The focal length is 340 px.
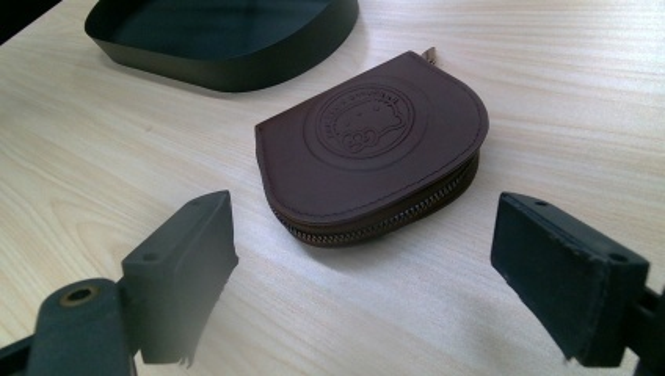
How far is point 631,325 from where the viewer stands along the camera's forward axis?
64mm

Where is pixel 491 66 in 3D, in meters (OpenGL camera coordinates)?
(0.093, 0.071, -0.198)

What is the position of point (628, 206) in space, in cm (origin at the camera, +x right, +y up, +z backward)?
(12.0, -0.7, -13.7)

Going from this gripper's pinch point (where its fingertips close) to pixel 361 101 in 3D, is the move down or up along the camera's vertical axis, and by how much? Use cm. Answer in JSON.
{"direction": "up", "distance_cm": 5.0}

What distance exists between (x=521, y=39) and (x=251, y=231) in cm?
19.3

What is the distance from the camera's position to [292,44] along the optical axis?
0.730 feet

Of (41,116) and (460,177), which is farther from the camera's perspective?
(41,116)

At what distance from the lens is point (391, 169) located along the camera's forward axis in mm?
144

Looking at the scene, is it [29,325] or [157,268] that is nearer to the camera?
[157,268]

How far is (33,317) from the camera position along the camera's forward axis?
18.7cm

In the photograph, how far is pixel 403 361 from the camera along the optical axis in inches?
5.04

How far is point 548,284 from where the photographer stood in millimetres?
77

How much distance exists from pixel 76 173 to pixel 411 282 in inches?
9.99

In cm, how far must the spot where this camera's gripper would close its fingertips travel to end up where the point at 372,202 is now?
2.7

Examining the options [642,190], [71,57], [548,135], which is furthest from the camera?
[71,57]

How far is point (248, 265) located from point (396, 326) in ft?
0.25

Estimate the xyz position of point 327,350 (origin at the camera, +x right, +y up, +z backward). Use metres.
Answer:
(-0.002, -0.066, -0.138)

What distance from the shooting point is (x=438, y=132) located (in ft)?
0.49

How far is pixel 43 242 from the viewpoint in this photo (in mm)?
219

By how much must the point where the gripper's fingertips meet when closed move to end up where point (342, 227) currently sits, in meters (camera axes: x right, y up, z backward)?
(-0.004, -0.010, -0.028)

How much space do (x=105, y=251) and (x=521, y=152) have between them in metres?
0.23

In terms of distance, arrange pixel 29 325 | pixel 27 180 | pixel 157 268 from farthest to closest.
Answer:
pixel 27 180 > pixel 29 325 > pixel 157 268

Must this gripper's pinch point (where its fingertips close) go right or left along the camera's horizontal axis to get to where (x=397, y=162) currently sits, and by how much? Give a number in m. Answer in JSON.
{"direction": "right", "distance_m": 0.019}

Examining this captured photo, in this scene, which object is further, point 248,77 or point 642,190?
point 248,77

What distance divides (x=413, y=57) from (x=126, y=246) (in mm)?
194

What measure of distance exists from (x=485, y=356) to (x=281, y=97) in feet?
0.62

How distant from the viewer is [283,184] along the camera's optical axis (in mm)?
153
